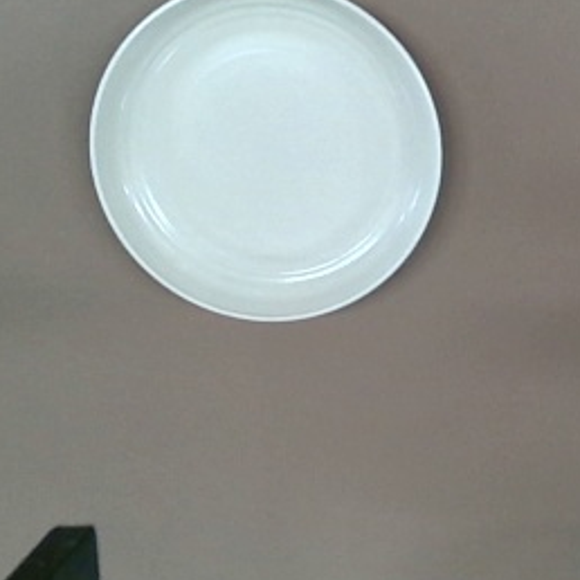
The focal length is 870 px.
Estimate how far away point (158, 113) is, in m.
0.504
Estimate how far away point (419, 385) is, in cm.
56.2
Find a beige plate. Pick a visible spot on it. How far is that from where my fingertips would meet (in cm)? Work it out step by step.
Where the fingertips would meet: at (362, 551), depth ≈ 16.4 cm
Beige plate: at (266, 149), depth ≈ 51.3 cm
Ahead = object depth − fingertip depth = 51.3 − 16.4 = 34.9 cm
Right of the fingertips ≈ -7.9 cm
Down from the fingertips ≈ -11.0 cm
Straight-line distance = √(ahead² + right² + down²) = √(34.9² + (-7.9)² + (-11.0)²) = 37.4 cm
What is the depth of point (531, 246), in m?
0.536
